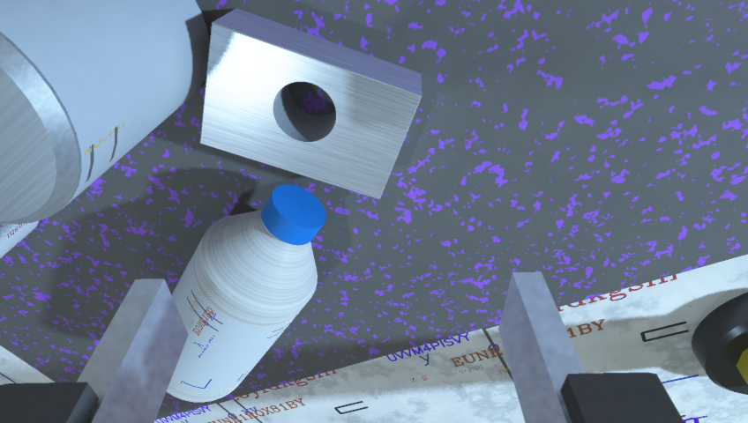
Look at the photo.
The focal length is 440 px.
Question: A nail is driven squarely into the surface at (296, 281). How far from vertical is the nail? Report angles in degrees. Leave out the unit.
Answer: 58

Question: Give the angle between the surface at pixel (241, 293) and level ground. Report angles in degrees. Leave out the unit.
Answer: 36

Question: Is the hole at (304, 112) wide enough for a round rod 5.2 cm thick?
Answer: nope

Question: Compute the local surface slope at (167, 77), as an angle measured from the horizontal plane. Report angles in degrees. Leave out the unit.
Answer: 90

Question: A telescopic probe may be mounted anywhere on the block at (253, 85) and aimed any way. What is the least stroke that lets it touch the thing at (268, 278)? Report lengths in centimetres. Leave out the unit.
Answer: 1.2

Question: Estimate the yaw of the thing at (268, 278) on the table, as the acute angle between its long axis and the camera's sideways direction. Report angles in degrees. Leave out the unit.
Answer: 57

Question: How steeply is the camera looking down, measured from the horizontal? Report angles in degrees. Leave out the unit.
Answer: 55

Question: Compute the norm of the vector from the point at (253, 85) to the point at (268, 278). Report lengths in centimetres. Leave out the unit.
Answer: 9.2

